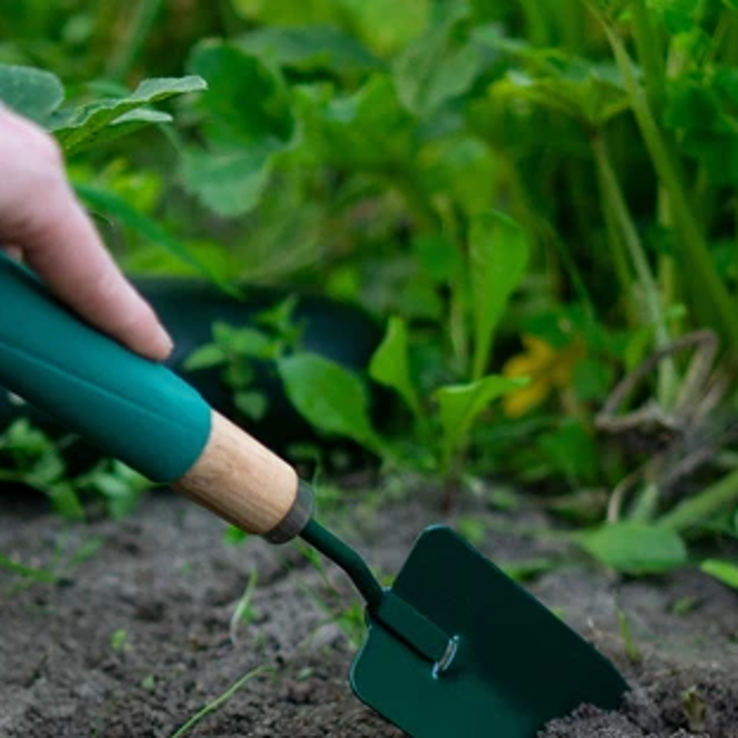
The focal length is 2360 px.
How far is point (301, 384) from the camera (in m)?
0.88
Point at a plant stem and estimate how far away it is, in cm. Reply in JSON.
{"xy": [689, 228], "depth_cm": 84.5}
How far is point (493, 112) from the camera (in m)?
0.92
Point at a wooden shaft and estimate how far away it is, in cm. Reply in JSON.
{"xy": [247, 483], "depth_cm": 66.9}
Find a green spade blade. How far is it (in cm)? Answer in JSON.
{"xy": [486, 661], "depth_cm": 72.8}
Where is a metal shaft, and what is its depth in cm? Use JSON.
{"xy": [386, 601], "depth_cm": 72.1}
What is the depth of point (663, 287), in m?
0.91
